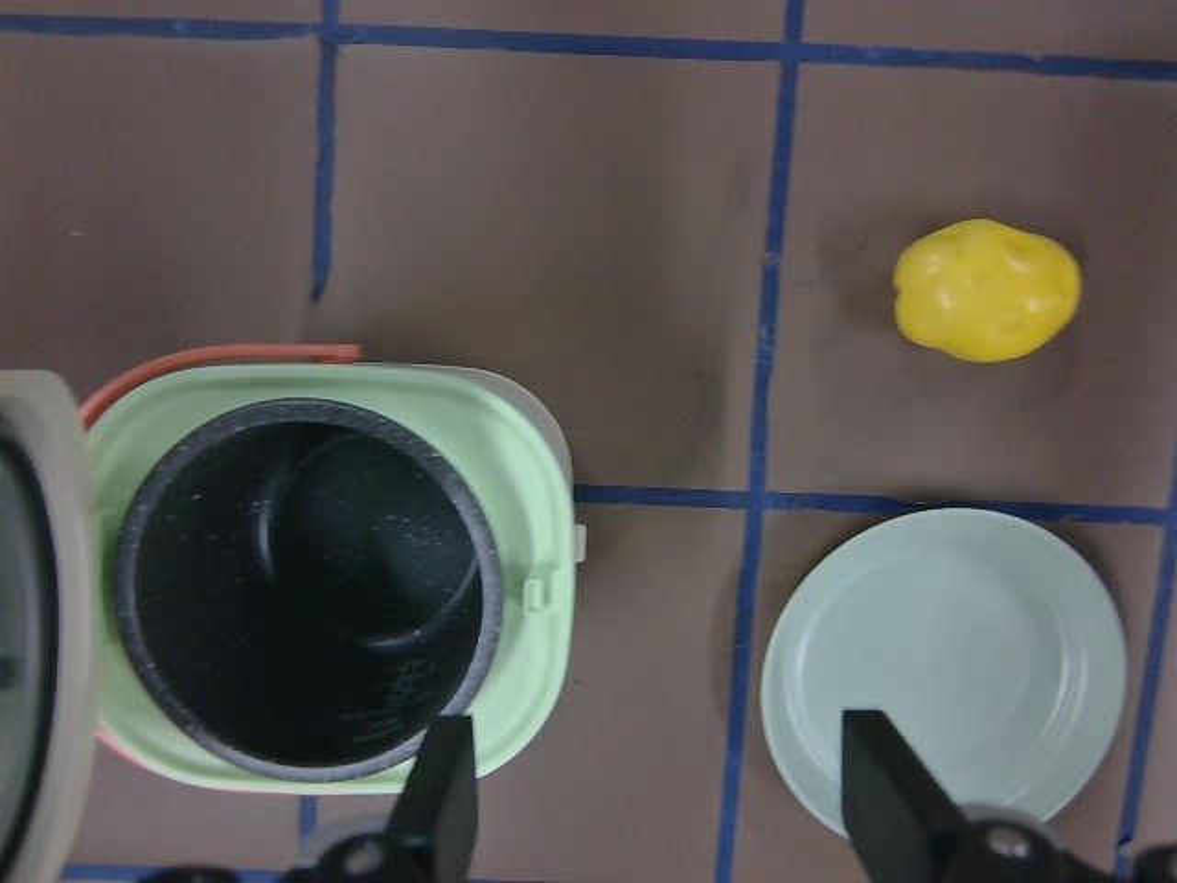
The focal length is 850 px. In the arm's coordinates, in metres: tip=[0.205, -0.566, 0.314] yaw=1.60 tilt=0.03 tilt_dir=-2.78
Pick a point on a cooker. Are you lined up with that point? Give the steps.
Cooker: at (324, 573)
Spot straight below the gripper: (621, 507)
Offset right in the image ≈ -0.143 m
Offset up in the image ≈ -0.018 m
Image right, in the arm's axes = (cos(yaw), sin(yaw)) = (cos(1.60), sin(1.60)) = (-0.029, 1.000)
Image up, in the arm's axes = (-sin(yaw), cos(yaw)) = (-1.000, -0.029)
Move = offset right × image right + offset up × image up = -0.143 × (-0.029, 1.000) + (-0.018) × (-1.000, -0.029) = (0.022, -0.142) m
Target = tip + move = (0.205, -0.566) + (0.022, -0.142) = (0.227, -0.708) m
Distance to move = √(0.022² + (-0.142)²) = 0.144 m
Lined up (within 0.02 m)? 0.144 ≥ 0.02, so no
